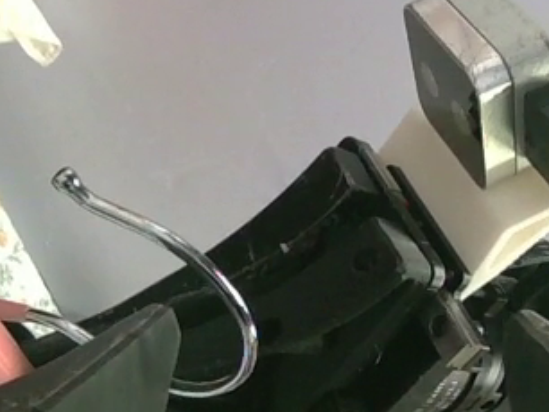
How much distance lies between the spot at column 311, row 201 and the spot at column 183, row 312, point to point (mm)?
about 48 millimeters
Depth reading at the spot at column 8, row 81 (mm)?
about 800 millimeters
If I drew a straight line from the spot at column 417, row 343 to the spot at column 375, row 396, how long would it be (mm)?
about 23 millimeters
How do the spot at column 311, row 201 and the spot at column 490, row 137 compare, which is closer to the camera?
the spot at column 490, row 137
